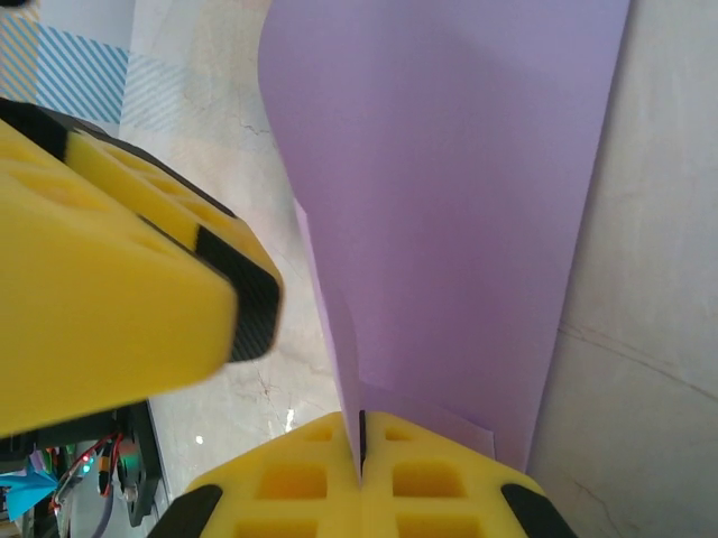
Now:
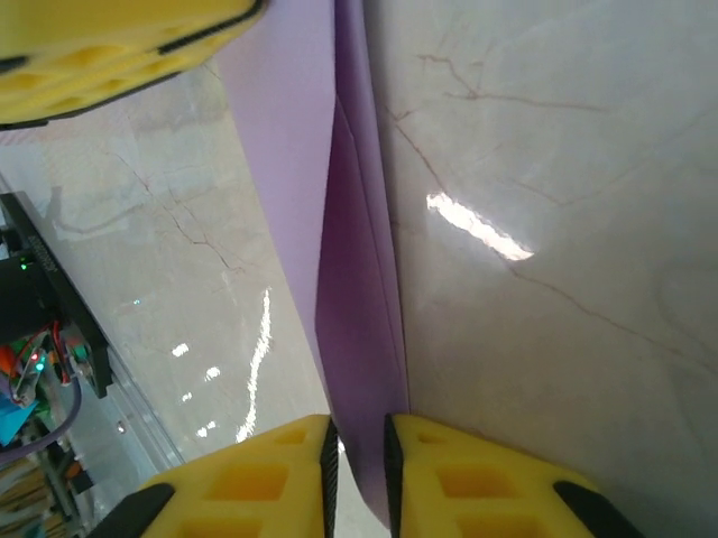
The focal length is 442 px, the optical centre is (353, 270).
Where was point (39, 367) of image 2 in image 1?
[86, 469]
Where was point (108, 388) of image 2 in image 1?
[144, 518]
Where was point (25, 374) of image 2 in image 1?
[72, 476]
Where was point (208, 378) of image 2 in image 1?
out of view
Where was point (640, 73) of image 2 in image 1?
out of view
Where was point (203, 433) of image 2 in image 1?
out of view
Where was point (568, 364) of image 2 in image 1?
out of view
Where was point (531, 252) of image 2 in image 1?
out of view
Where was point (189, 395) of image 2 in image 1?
out of view
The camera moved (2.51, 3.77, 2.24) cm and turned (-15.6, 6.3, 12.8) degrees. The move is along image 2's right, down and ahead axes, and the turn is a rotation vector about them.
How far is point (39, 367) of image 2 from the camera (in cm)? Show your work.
Match in image 1: (86, 469)
Lens distortion: small
Without the rotation = (86, 469) rotated by (15.6, -6.3, -12.8) degrees = (84, 402)
Disparity in x = 84 - 39 = 45 px
Pixels from centre = 84 - 353 = -269 px
Depth = (focal length · move right - pixels from centre · move ahead) / disparity = (442 · 2.51 - (-269) · 2.24) / 45 = (1109.42 - (-602.56)) / 45 = 1711.98 / 45 = 38.0 cm
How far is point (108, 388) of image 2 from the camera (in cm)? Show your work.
Match in image 1: (144, 518)
Lens distortion: small
Without the rotation = (144, 518) rotated by (15.6, -6.3, -12.8) degrees = (155, 427)
Disparity in x = 155 - 108 = 47 px
Pixels from centre = 155 - 353 = -198 px
Depth = (focal length · move right - pixels from centre · move ahead) / disparity = (442 · 2.51 - (-198) · 2.24) / 47 = (1109.42 - (-443.52)) / 47 = 1552.94 / 47 = 33.0 cm
